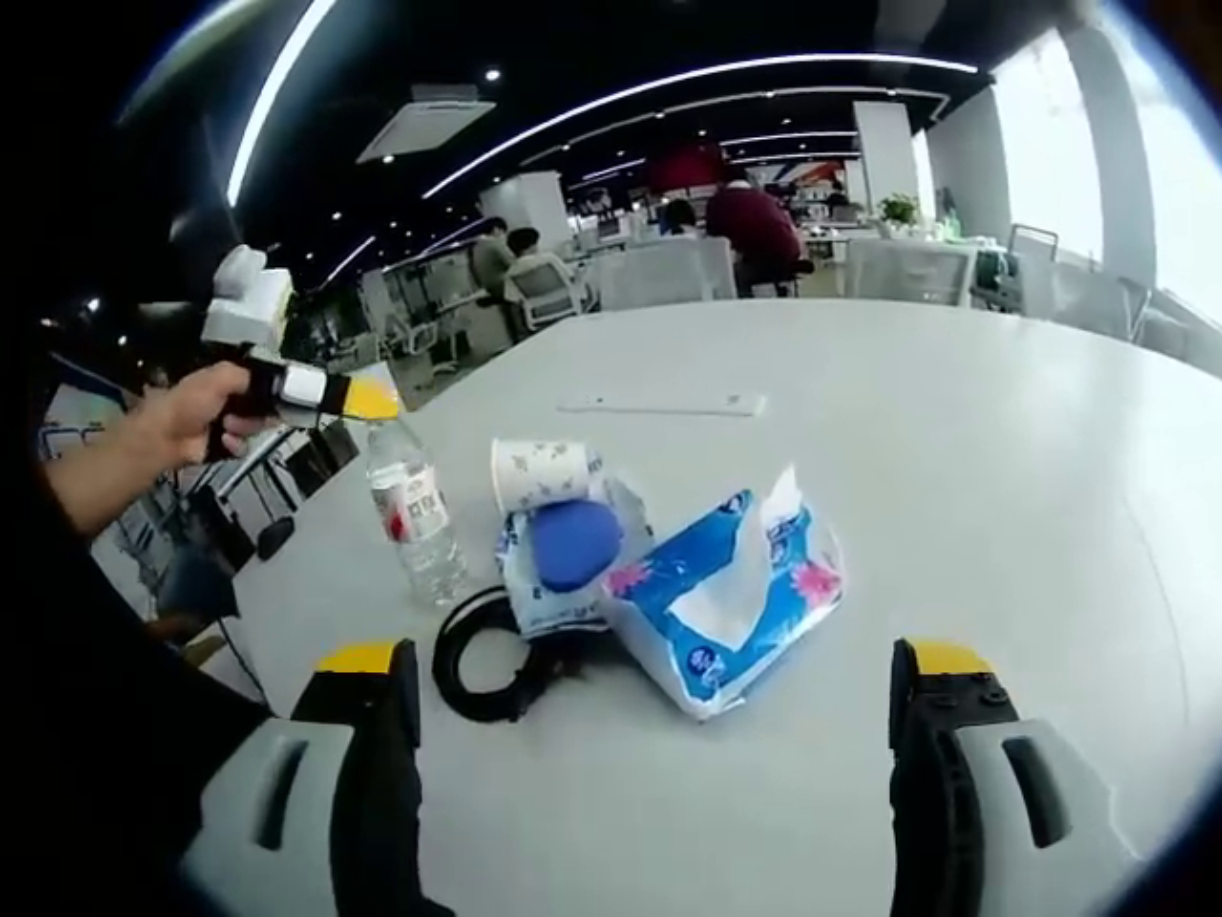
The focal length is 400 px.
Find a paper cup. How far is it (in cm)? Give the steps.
Location: (537, 472)
Edge pixels: (493, 477), (589, 477)
Apparent span = 589 - 493 = 96 px
True span ≈ 8.6 cm
Depth = focal length · true span / apparent span = 400 · 8.6 / 96 = 35.8 cm
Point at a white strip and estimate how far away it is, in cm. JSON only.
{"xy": [472, 163], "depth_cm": 359.4}
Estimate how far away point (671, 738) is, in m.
0.198
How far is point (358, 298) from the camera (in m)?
4.455
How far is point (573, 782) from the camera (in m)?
0.181
